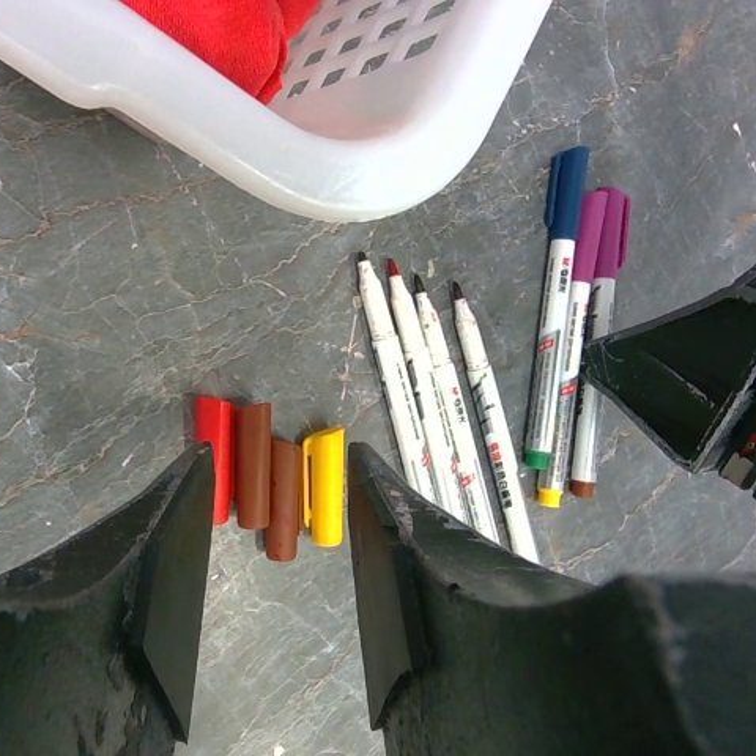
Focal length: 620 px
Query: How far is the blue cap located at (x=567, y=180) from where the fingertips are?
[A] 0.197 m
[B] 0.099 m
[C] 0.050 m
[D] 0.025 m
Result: [A] 0.197 m
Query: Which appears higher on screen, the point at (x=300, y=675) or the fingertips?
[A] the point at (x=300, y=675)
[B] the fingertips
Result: [B] the fingertips
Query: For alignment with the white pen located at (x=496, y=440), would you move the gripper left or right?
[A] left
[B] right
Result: [B] right
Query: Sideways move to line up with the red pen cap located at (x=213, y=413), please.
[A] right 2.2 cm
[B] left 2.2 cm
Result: [B] left 2.2 cm
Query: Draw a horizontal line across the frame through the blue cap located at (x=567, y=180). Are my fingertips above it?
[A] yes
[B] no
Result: [B] no
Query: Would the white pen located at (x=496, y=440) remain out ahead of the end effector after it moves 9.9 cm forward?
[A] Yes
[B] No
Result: [B] No
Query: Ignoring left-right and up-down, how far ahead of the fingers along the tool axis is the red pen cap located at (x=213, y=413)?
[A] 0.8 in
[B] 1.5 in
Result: [B] 1.5 in
